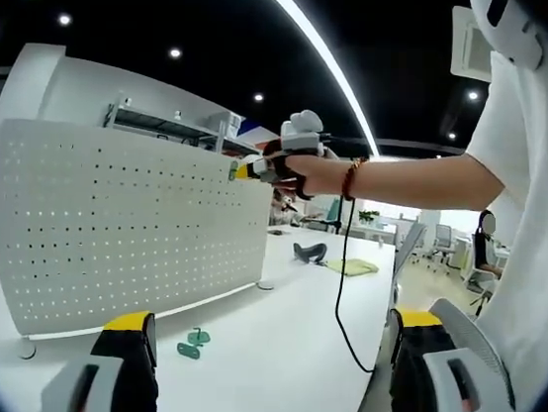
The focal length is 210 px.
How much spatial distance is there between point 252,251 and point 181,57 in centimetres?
306.2

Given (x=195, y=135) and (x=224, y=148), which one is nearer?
(x=195, y=135)

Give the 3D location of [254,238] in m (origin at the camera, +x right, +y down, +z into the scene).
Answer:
(-0.057, 0.096, 0.618)

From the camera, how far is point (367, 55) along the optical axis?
2018 millimetres

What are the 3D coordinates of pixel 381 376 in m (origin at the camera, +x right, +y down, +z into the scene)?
(0.193, 0.297, 0.239)

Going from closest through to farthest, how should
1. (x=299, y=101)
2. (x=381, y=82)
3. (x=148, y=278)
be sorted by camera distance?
1. (x=148, y=278)
2. (x=381, y=82)
3. (x=299, y=101)

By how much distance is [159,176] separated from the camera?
352mm

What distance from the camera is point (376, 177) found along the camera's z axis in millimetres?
261

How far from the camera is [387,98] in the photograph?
2897 millimetres

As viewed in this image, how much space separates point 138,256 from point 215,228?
0.20m

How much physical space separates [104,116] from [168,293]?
2654mm

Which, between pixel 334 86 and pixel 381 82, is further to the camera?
pixel 334 86

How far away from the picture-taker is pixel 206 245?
1.534 ft

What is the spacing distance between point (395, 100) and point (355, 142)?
2.10 metres

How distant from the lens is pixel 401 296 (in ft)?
7.31

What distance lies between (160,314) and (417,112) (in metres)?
4.43

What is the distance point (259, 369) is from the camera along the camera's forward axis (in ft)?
0.89

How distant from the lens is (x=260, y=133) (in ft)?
15.29

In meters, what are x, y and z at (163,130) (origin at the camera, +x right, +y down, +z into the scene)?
(-1.475, -1.038, 2.414)

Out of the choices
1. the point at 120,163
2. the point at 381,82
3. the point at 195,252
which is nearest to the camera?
the point at 120,163

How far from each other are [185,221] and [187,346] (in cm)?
25.1

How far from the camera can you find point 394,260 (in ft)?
3.73

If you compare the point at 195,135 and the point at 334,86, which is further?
the point at 334,86
